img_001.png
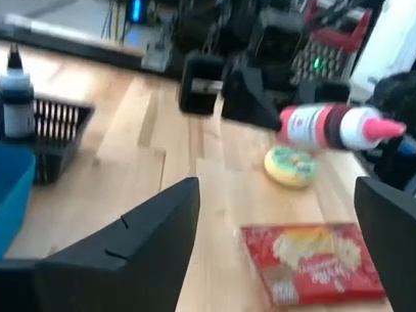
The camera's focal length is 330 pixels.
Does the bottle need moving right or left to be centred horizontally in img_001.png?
left

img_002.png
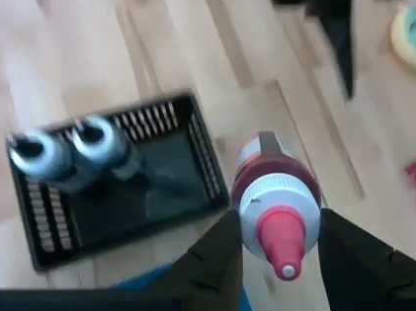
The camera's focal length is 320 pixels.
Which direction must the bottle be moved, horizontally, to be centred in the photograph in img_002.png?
right

